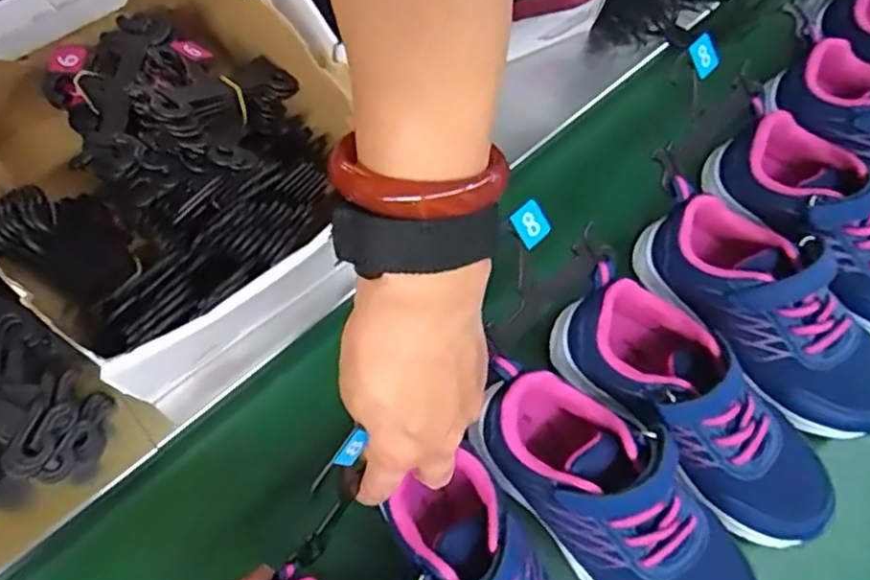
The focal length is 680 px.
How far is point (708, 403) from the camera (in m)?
0.352
